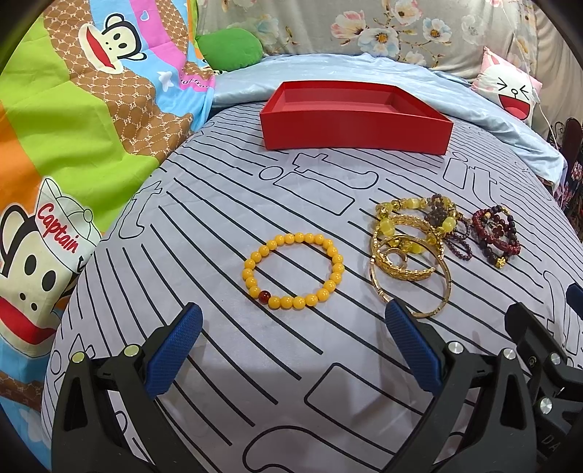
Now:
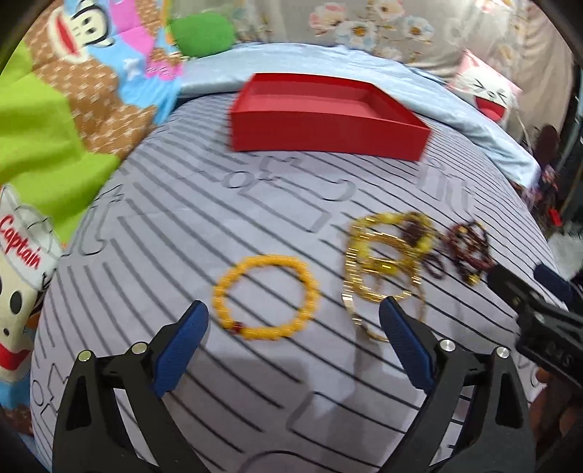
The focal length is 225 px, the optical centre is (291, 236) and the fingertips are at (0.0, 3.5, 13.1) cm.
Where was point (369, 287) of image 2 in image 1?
[394, 265]
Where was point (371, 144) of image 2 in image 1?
[395, 139]
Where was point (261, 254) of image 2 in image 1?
[290, 233]
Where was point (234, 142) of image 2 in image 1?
[266, 141]
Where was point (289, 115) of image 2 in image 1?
[315, 114]
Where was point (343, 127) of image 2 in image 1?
[368, 123]
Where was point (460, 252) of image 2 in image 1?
[486, 235]
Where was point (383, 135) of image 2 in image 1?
[406, 129]
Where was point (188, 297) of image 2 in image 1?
[219, 270]
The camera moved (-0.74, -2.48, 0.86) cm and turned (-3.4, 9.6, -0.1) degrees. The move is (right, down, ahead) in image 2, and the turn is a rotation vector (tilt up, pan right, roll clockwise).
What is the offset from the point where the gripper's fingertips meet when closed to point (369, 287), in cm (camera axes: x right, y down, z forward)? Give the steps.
Same point in image 1: (394, 265)
Lens distortion: small
Without the rotation = (394, 265) rotated by (3.4, -9.6, 0.1) degrees = (351, 250)
Shift in y = 250 − 287 = -37 px
Pixels from centre = 250 − 236 = 14 px
Depth = (focal length × move down − pixels from centre × move ahead) ÷ shift = (225 × (-2.48) − 14 × 0.86) ÷ (-37) = (-558 − 12.04) ÷ (-37) = -570.04 ÷ (-37) = 15.4 cm
Right of the camera ≈ 5.7 cm
Down from the camera ≈ 3.8 cm
Offset = (right, down, depth) − fingertips = (5.7, 3.8, 15.4) − (0.0, 3.5, 13.1) = (5.7, 0.3, 2.3) cm
Would the fingertips close on that exact spot? no
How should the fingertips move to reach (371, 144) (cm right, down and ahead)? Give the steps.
Same point in image 1: (395, 139)
Lens distortion: too large to triangulate
Depth by eye ≈ 23.3 cm
Right of the camera ≈ 9.2 cm
Down from the camera ≈ -10.6 cm
Offset = (right, down, depth) − fingertips = (9.2, -10.6, 23.3) − (0.0, 3.5, 13.1) = (9.2, -14.1, 10.2) cm
Would the fingertips close on that exact spot? no
